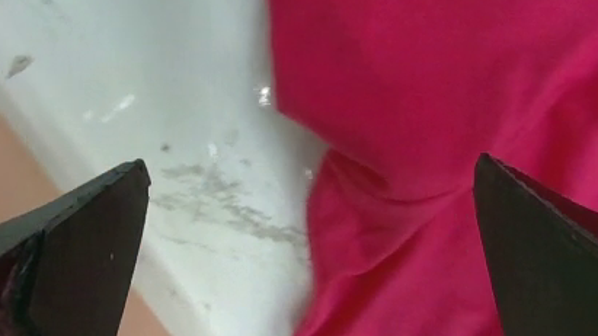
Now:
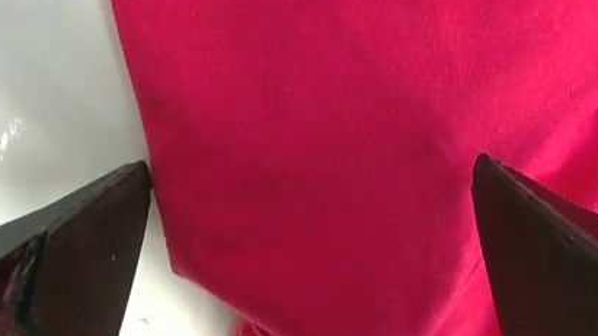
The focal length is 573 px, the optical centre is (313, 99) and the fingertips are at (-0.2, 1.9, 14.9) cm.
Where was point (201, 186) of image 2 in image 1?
[302, 49]
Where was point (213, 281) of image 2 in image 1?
[305, 116]
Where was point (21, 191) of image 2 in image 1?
[177, 44]
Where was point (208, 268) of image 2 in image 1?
[303, 106]
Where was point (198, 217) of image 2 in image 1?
[297, 72]
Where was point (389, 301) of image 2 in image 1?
[439, 144]
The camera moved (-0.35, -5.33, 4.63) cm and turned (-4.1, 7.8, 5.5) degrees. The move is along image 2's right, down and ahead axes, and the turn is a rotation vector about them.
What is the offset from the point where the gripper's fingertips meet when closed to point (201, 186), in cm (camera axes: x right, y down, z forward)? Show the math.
Match in image 1: (302, 49)
Lens distortion: small
Corrected for the turn = (302, 49) rotated by (4.1, -7.8, -5.5) degrees = (216, 12)
Parallax in y = 12 − 186 = -174 px
Pixels from centre = 12 − 99 = -87 px
Depth = (focal length × move down − pixels from centre × move ahead) ÷ parallax = (573 × (-5.33) − (-87) × 4.63) ÷ (-174) = (-3054.09 − (-402.81)) ÷ (-174) = -2651.28 ÷ (-174) = 15.2 cm
Right of the camera = (x − centre x) × depth ÷ focal length = (201 − 313) × 15.2 ÷ 573 = -3.0 cm
Down from the camera = (y − centre y) × depth ÷ focal length = (186 − 99) × 15.2 ÷ 573 = 2.3 cm
From the fingertips = (right, down, depth) − fingertips = (-3.0, 2.3, 15.2) − (-0.2, 1.9, 14.9) = (-2.8, 0.4, 0.3) cm
Would closing now pinch that exact spot? maybe
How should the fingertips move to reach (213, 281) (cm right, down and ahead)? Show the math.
Match in image 1: (305, 116)
Lens distortion: small
Corrected for the turn = (305, 116) rotated by (4.1, -7.8, -5.5) degrees = (226, 79)
Parallax in y = 79 − 281 = -202 px
Pixels from centre = 79 − 99 = -20 px
Depth = (focal length × move down − pixels from centre × move ahead) ÷ parallax = (573 × (-5.33) − (-20) × 4.63) ÷ (-202) = (-3054.09 − (-92.6)) ÷ (-202) = -2961.49 ÷ (-202) = 14.7 cm
Right of the camera = (x − centre x) × depth ÷ focal length = (213 − 313) × 14.7 ÷ 573 = -2.6 cm
Down from the camera = (y − centre y) × depth ÷ focal length = (281 − 99) × 14.7 ÷ 573 = 4.7 cm
From the fingertips = (right, down, depth) − fingertips = (-2.6, 4.7, 14.7) − (-0.2, 1.9, 14.9) = (-2.4, 2.8, -0.2) cm
Would closing now pinch that exact spot? maybe
